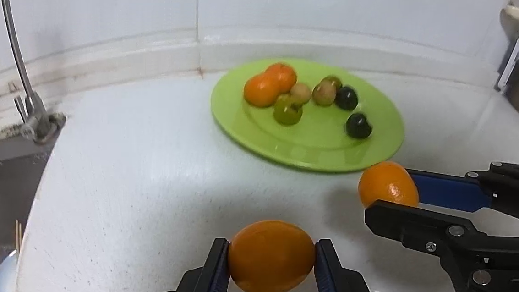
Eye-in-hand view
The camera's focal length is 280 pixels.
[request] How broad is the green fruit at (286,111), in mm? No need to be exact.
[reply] 29 mm
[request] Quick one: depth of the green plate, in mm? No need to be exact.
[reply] Roughly 276 mm from the viewpoint.
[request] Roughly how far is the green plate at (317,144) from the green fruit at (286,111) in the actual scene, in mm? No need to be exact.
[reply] The distance is about 45 mm.
